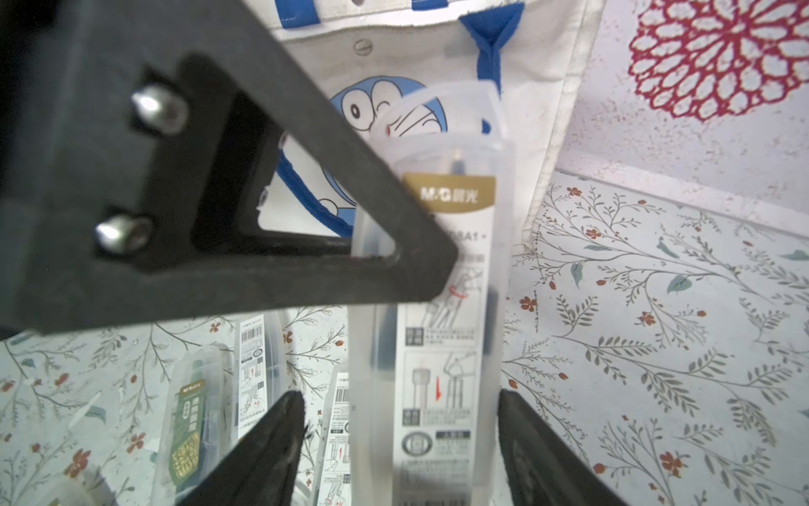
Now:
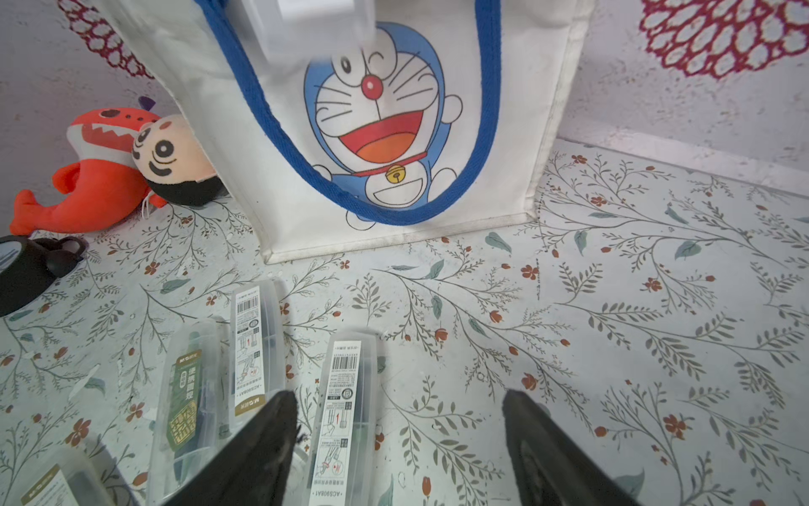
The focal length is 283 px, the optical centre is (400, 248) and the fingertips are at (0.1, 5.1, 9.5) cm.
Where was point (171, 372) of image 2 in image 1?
[174, 402]
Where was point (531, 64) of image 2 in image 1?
[528, 111]
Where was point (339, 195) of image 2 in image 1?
[344, 229]
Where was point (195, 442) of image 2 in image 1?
[197, 476]
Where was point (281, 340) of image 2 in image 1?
[284, 370]
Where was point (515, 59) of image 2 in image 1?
[513, 107]
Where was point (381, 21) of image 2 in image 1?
[390, 76]
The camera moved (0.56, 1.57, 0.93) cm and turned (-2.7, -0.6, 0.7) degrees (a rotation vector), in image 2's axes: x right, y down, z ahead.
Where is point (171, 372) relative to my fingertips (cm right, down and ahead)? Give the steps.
Match in image 1: (174, 402)
Lens distortion: small, but non-square pixels can throw off triangulation
Depth by eye ≈ 24.6 cm
Right of the camera ≈ -20.0 cm
Down from the camera ≈ 10.2 cm
Offset = (right, down, depth) - fingertips = (-20.0, 10.2, 24.6) - (0.1, 5.1, 9.5) = (-20.1, 5.1, 15.1) cm
Would the fingertips close on that exact spot? no
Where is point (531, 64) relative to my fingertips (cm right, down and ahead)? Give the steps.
Match in image 1: (528, 111)
Lens distortion: small, but non-square pixels can throw off triangulation
Depth by eye ≈ 22.2 cm
Right of the camera ≈ 10.3 cm
Down from the camera ≈ -13.5 cm
Offset = (right, down, depth) - fingertips = (10.3, -13.5, 22.2) - (0.1, 5.1, 9.5) = (10.2, -18.6, 12.7) cm
Would the fingertips close on that exact spot? no
